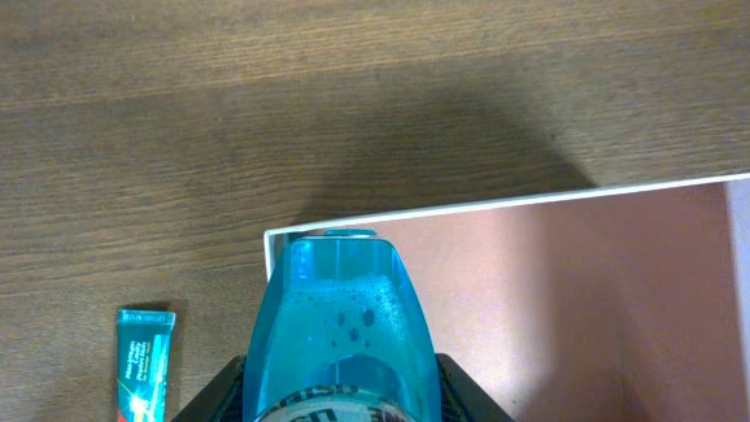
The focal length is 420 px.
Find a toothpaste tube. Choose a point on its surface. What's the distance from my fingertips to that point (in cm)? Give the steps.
Where the fingertips would meet: pixel (342, 377), depth ≈ 9.5 cm
Toothpaste tube: pixel (144, 326), depth ≈ 23.7 cm
Ahead = object depth - fingertip depth = 23.7 - 9.5 = 14.2 cm
Right of the fingertips ≈ -11.3 cm
Down from the fingertips ≈ 2.2 cm
Distance = sqrt(ahead^2 + right^2 + down^2) = sqrt(14.2^2 + (-11.3)^2 + 2.2^2) = 18.3 cm
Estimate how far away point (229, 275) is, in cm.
24.6
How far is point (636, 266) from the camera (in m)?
0.256
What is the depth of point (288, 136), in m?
0.247
